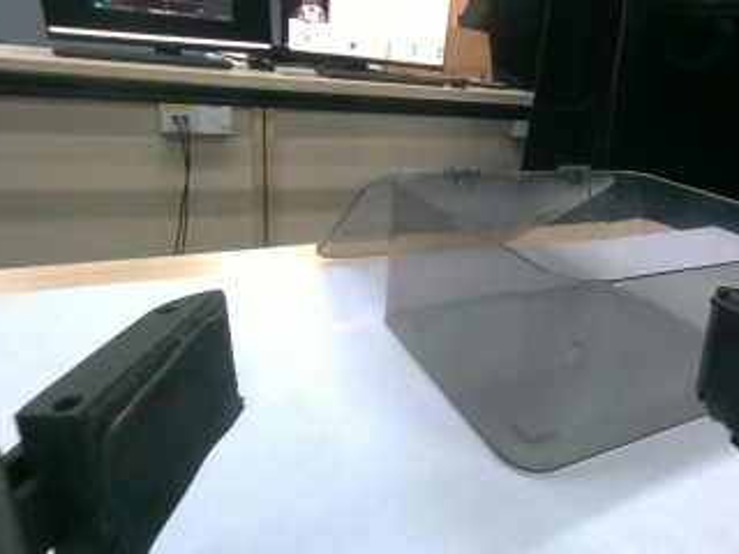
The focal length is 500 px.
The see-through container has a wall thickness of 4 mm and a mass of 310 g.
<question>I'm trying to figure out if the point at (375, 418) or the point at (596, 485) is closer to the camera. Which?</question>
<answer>The point at (596, 485)</answer>
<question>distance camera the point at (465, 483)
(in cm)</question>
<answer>21.8 cm</answer>
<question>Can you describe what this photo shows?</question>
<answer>A smoky see-through plastic container stands on a white surface, with black gripper fingers at the left and right edges of the view. Behind it, screens sit on a desk against a beige panel, with a white power outlet and dark cables below the desktop.</answer>
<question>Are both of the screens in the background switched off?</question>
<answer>No, they're lit.</answer>
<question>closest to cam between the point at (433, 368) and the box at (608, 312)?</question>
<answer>The box at (608, 312)</answer>
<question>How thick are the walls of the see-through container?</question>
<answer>The container's walls are 4 mm thick.</answer>
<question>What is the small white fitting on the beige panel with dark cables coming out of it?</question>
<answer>A power outlet.</answer>
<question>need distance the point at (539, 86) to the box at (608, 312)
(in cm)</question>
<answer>132.1 cm</answer>
